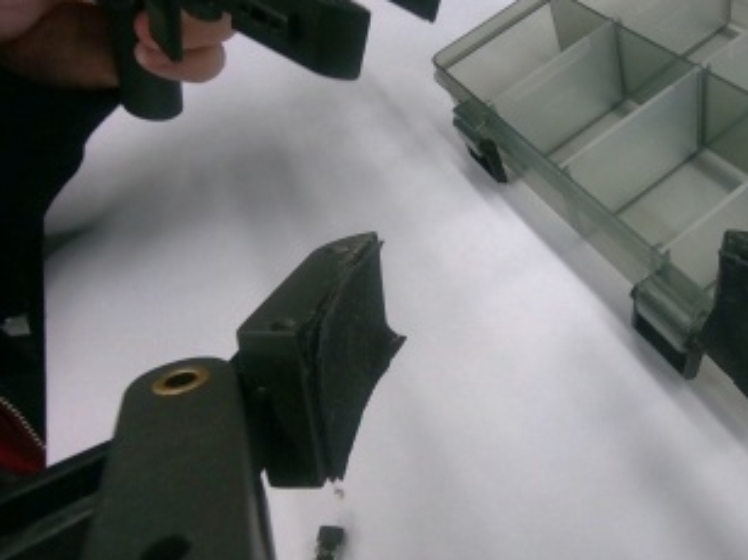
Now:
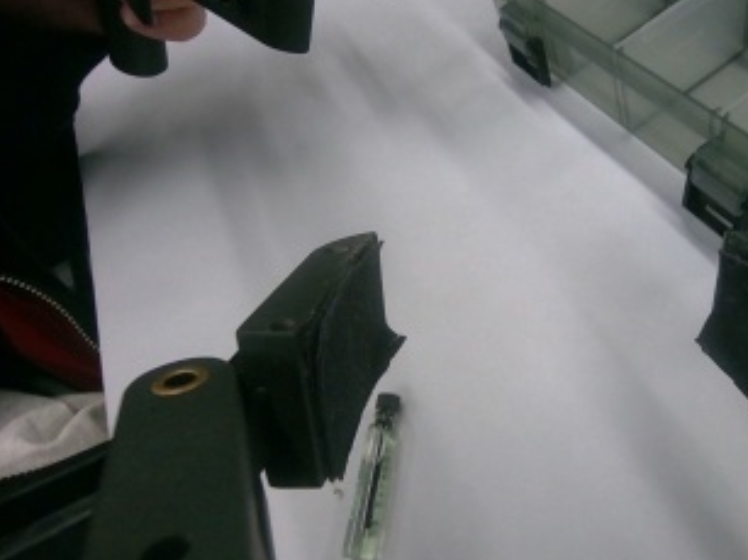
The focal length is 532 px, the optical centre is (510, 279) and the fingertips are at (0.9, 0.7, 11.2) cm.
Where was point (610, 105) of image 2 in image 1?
[562, 210]
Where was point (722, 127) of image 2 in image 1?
[663, 264]
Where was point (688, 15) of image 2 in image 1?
[636, 130]
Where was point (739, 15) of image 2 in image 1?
[691, 121]
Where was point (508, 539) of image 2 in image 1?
out of view
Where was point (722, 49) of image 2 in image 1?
[677, 151]
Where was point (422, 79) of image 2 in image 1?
[386, 165]
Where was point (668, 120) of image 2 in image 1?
[614, 243]
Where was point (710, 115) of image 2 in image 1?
[651, 251]
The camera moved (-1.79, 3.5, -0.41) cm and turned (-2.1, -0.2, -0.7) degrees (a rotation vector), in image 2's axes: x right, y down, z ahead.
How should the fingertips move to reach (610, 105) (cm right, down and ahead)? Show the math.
Same point in image 1: (562, 210)
Lens distortion: small
With the camera's turn undone = (562, 210) rotated by (2.1, 0.2, 0.7) degrees = (565, 191)
Disparity in y = 191 - 105 = 86 px
Pixels from centre = 191 - 279 = -88 px
Depth = (focal length * move down - pixels from centre * move ahead) / disparity = (532 * 3.5 - (-88) * (-0.41)) / 86 = (1862 - 36.08) / 86 = 1825.92 / 86 = 21.2 cm
Right of the camera = (x - centre x) * depth / focal length = (610 - 510) * 21.2 / 532 = 4.0 cm
Down from the camera = (y - centre y) * depth / focal length = (105 - 279) * 21.2 / 532 = -6.9 cm
Offset = (right, down, depth) - fingertips = (4.0, -6.9, 21.2) - (0.9, 0.7, 11.2) = (3.1, -7.6, 10.0) cm
Would the fingertips close on that exact spot? no
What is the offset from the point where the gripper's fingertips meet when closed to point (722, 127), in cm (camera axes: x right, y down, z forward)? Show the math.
Same point in image 1: (663, 264)
Lens distortion: small
With the camera's turn undone = (663, 264) rotated by (2.1, 0.2, 0.7) degrees = (666, 246)
Disparity in y = 246 - 127 = 119 px
Pixels from centre = 246 - 279 = -33 px
Depth = (focal length * move down - pixels from centre * move ahead) / disparity = (532 * 3.5 - (-33) * (-0.41)) / 119 = (1862 - 13.53) / 119 = 1848.47 / 119 = 15.5 cm
Right of the camera = (x - centre x) * depth / focal length = (722 - 510) * 15.5 / 532 = 6.2 cm
Down from the camera = (y - centre y) * depth / focal length = (127 - 279) * 15.5 / 532 = -4.4 cm
Offset = (right, down, depth) - fingertips = (6.2, -4.4, 15.5) - (0.9, 0.7, 11.2) = (5.3, -5.1, 4.3) cm
Would the fingertips close on that exact spot? no
